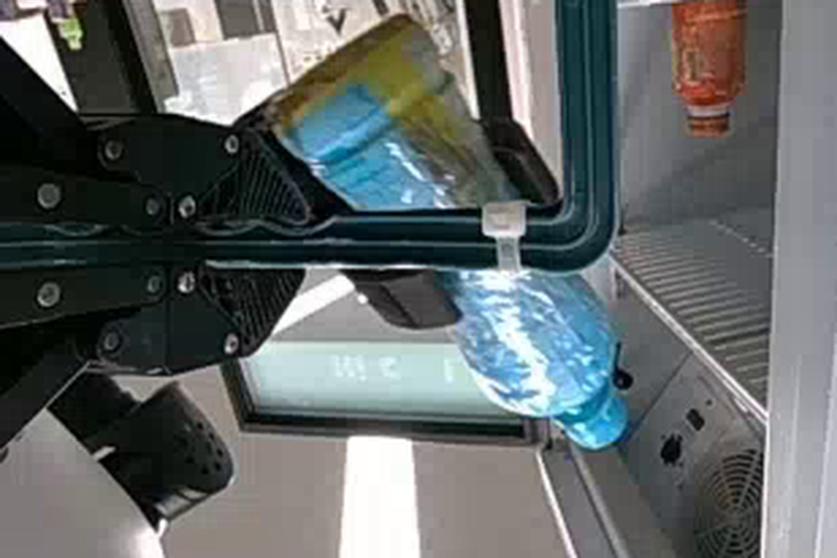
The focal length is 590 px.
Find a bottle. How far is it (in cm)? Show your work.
Position in the image: (708, 23)
Opposite edges: (675, 66), (743, 66)
Size in the image = 743 - 675 = 68 px
Actual size: about 5.9 cm
Depth = focal length * actual size / size in the image = 590 * 5.9 / 68 = 51.2 cm
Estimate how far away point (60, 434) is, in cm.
39.5
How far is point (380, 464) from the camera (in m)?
1.907
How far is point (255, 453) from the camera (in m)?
1.931
